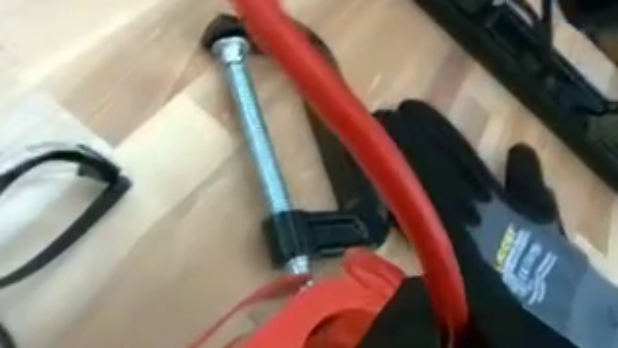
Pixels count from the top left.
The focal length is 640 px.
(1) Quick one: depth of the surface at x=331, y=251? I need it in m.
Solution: About 0.311 metres from the camera.
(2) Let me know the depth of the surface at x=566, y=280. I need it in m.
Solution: Estimated at 0.386 metres.
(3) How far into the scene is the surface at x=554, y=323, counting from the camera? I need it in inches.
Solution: About 14.4 inches from the camera.
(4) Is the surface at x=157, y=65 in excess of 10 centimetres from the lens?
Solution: yes
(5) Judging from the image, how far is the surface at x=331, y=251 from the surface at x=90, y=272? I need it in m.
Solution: My estimate is 0.110 metres.
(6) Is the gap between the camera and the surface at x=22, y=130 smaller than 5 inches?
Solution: no
